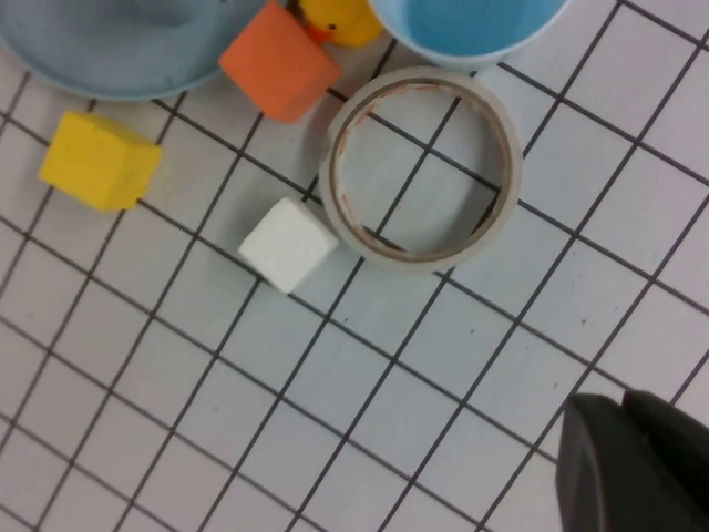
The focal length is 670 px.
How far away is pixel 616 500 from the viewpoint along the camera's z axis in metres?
0.08

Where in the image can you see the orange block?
(279,61)

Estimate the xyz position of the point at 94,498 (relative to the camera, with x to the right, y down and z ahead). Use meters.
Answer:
(-0.143, 0.123, 0.371)

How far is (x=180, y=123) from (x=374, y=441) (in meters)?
0.19

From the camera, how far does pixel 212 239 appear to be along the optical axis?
35.1 cm

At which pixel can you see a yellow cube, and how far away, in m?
(101, 161), 0.320 m

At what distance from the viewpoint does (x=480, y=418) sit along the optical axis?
1.089 ft

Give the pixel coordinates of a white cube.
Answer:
(289, 245)

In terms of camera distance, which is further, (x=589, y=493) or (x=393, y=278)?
(x=393, y=278)

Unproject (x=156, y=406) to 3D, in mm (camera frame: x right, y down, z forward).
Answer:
(-106, 71, 362)

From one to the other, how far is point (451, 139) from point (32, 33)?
0.744 ft

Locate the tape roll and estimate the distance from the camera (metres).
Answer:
[421, 166], 0.327 metres

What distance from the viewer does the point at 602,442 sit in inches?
3.71

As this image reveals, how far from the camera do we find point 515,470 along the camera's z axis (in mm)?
332

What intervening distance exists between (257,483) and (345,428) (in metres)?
0.06

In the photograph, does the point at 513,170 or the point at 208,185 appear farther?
the point at 208,185

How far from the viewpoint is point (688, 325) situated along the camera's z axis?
1.026 feet

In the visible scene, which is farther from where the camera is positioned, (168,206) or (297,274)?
(168,206)

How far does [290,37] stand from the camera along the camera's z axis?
0.30 m

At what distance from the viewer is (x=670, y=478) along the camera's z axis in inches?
3.35

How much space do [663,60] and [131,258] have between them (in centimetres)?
27.7
